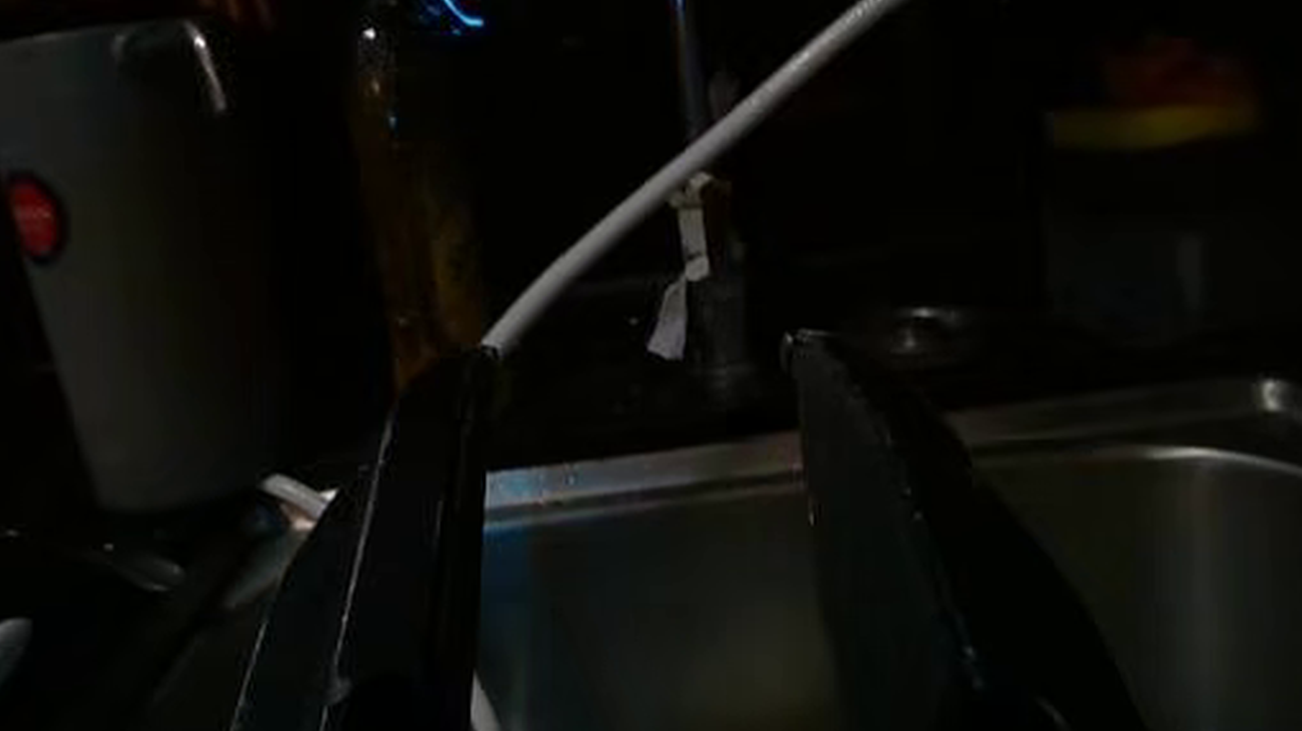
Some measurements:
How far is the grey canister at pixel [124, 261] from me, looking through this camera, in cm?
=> 50.3cm or so.
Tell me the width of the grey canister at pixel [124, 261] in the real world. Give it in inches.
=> About 4.7in.
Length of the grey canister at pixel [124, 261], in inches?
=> Roughly 9.4in.
